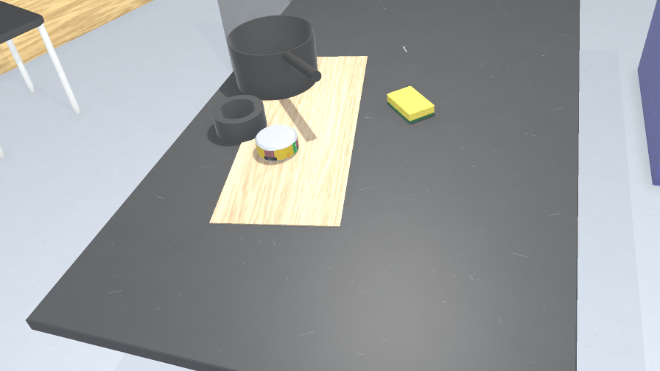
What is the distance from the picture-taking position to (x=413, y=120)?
123.1cm

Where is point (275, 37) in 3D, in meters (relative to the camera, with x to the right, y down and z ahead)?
(-0.135, -0.363, 1.455)

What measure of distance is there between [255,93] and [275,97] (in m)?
0.047

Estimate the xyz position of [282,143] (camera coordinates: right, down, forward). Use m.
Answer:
(-0.093, -0.083, 1.157)

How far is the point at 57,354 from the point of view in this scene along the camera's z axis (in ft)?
5.567

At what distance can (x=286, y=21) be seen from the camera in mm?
1424

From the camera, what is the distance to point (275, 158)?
1162 mm

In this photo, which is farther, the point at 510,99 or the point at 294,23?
the point at 294,23

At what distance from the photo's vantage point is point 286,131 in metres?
1.186

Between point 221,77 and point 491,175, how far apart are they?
78.60 inches

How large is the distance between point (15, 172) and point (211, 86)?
91.0 centimetres

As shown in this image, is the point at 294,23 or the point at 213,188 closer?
the point at 213,188

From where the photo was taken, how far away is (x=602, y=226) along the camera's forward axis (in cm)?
188.9

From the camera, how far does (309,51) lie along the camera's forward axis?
132.4 centimetres

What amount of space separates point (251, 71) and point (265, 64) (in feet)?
0.138

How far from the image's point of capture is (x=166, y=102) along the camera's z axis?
8.879 feet

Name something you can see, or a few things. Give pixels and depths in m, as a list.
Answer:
- can (277,143): 1.159 m
- sponge (410,104): 1.241 m
- pot (274,68): 1.292 m

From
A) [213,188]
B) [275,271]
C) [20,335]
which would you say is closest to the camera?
[275,271]
